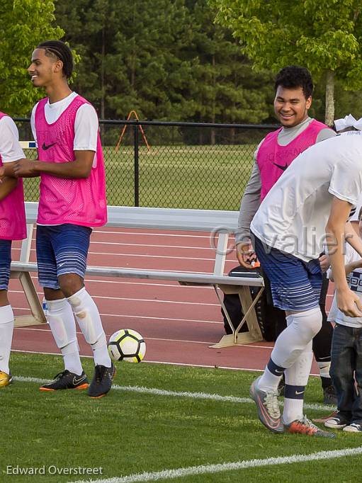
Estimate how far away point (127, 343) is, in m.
13.808
